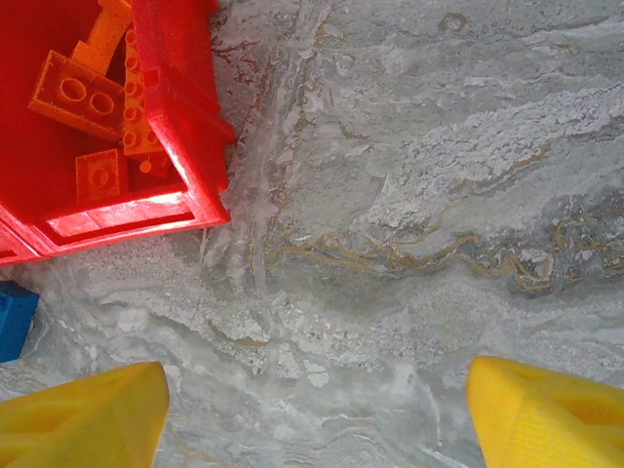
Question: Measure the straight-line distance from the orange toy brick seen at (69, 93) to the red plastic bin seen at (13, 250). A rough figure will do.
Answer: 4in

